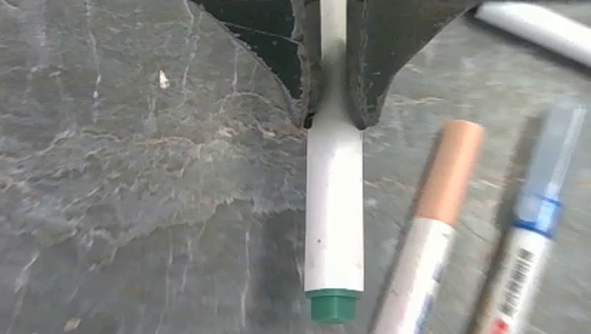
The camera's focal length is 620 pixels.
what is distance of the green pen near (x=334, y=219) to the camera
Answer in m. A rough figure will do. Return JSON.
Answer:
{"answer_m": 0.13}
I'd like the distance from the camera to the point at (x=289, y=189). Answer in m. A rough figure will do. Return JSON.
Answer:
{"answer_m": 0.18}
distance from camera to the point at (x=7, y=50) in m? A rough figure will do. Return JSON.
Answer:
{"answer_m": 0.19}
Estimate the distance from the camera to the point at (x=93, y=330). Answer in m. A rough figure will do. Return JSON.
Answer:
{"answer_m": 0.17}
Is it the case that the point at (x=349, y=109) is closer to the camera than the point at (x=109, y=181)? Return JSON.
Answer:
{"answer": true}
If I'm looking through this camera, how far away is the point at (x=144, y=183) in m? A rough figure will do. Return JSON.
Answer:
{"answer_m": 0.18}
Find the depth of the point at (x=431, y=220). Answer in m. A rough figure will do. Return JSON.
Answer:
{"answer_m": 0.17}
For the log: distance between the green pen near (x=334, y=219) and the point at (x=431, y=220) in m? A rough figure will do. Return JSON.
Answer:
{"answer_m": 0.05}
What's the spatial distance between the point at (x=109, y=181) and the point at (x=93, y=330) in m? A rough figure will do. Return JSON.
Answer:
{"answer_m": 0.04}
